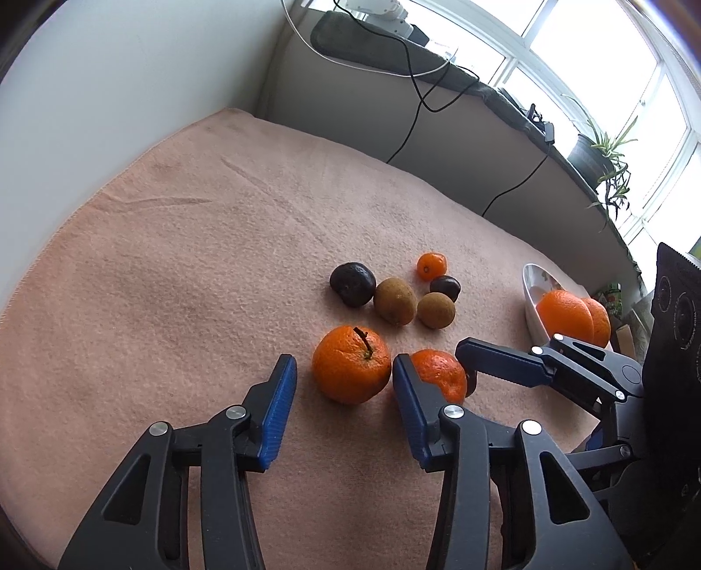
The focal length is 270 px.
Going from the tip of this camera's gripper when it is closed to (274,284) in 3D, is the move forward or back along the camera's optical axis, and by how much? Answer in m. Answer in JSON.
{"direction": "forward", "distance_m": 0.020}

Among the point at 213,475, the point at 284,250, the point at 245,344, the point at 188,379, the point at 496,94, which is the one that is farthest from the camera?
the point at 496,94

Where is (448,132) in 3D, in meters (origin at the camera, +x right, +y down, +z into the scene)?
(0.185, -0.284, 0.394)

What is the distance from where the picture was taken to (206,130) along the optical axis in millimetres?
226

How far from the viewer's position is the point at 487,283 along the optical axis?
0.252 metres

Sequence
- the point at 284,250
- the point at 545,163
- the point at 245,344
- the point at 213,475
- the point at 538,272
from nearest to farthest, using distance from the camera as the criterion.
the point at 213,475, the point at 245,344, the point at 284,250, the point at 538,272, the point at 545,163

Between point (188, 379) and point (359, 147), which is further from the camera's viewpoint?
point (359, 147)

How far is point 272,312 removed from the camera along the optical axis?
5.50 inches

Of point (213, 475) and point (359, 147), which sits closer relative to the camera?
point (213, 475)

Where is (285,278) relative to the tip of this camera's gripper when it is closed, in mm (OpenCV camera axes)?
(-35, -43, 26)

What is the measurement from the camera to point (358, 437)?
0.380 ft

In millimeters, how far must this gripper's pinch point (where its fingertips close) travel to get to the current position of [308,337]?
24

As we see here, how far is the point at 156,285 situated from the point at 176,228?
0.151 ft

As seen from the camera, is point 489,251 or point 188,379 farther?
point 489,251

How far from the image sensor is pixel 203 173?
0.184 m

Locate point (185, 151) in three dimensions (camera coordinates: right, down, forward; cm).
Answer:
(-14.7, -12.9, 19.1)

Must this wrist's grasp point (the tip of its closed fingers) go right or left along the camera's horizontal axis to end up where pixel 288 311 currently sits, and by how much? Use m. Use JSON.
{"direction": "left", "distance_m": 0.031}

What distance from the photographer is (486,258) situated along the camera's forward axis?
0.286 meters

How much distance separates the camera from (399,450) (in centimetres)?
11.8

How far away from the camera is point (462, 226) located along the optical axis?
0.308 m

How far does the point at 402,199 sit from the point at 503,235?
0.210 metres

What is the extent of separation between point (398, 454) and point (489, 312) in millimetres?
164

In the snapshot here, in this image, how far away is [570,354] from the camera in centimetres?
12.0

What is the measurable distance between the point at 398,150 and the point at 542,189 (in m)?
0.338

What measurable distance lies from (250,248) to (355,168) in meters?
0.185

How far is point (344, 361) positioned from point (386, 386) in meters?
0.044

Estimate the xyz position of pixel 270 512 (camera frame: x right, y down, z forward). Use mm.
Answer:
(-30, 90, 79)
